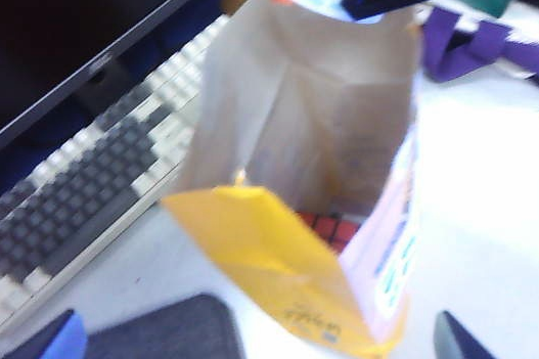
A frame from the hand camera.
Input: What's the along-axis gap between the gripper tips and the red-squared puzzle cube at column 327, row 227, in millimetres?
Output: 261 mm
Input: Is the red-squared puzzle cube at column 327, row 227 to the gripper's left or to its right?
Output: right
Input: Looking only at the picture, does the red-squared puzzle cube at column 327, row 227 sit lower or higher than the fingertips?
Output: higher
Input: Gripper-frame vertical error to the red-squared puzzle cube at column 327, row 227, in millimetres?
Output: down by 200 mm
